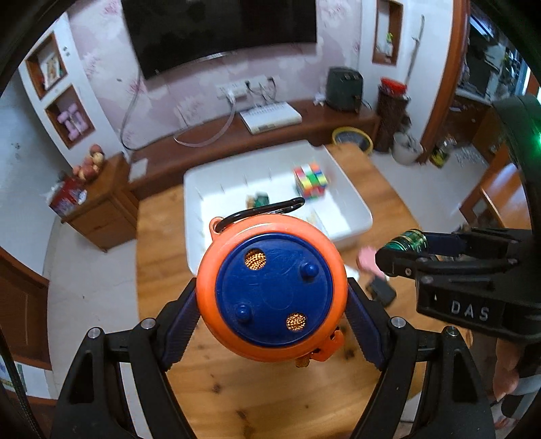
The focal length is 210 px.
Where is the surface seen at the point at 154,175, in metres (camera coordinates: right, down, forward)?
(-0.649, -0.279, 1.006)

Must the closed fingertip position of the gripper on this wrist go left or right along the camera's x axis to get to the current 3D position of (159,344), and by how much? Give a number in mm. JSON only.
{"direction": "left", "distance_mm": 43}

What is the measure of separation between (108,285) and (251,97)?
1.589 meters

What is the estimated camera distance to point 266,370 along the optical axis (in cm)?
27.7

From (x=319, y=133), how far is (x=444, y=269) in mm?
1235

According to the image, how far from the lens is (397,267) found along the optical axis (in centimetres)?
11.4

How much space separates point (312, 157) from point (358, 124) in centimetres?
97.8

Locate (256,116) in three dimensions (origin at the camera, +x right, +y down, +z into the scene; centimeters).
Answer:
(-8.7, -65.1, 111.7)

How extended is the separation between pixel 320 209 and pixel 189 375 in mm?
418

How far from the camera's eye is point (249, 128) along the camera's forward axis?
1069mm

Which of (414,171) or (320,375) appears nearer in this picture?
(320,375)

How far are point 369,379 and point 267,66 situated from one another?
1500 millimetres

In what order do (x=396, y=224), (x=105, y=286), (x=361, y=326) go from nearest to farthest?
(x=361, y=326) → (x=396, y=224) → (x=105, y=286)

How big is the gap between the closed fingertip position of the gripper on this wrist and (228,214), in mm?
331

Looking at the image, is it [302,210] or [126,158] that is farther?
[126,158]

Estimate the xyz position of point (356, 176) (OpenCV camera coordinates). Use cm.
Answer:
(21.5, -12.4, 48.3)

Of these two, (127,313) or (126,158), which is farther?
(126,158)

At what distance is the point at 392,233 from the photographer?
39.1 centimetres

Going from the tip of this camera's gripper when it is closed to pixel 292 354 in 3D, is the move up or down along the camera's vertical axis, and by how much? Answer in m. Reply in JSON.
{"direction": "down", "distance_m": 0.028}

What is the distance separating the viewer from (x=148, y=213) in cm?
46.7

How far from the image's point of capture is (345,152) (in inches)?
21.00

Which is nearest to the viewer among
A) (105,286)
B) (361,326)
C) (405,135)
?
(361,326)

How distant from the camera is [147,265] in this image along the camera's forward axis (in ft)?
1.280

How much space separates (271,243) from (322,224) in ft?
1.005

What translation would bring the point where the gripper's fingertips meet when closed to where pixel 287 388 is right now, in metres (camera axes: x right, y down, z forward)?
(0.026, 0.227, 0.127)

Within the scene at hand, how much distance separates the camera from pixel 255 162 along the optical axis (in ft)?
1.436

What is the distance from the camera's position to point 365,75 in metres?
1.117
